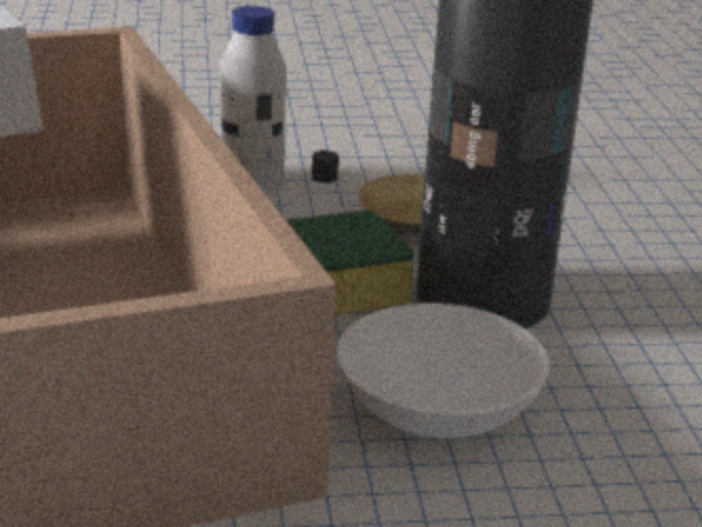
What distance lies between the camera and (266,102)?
0.913 meters

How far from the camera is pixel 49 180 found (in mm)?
908

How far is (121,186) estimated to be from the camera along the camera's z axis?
930 millimetres

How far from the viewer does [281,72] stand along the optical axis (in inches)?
35.93

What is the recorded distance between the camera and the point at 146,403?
55.5 cm

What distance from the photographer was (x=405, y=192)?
0.941 metres

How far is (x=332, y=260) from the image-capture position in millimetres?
768

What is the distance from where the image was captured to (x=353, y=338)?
69.6 cm

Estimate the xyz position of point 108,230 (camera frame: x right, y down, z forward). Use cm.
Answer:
(-16.6, -2.2, 87.0)

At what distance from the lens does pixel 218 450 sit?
581 millimetres
